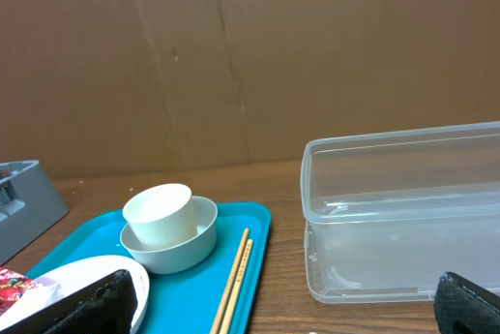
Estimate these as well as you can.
distance gripper fingertips→the cup located at (158, 211)?
Options: 21.4 centimeters | 31.1 centimeters
31.1 centimeters
What's the approach distance from the fingertips to the small white bowl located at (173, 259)?
Options: 38.2 centimeters | 21.5 centimeters
21.5 centimeters
Could you tell me how far to the left or right the small white bowl is from the fingers?
Options: right 12.9 centimeters | left 12.9 centimeters
left 12.9 centimeters
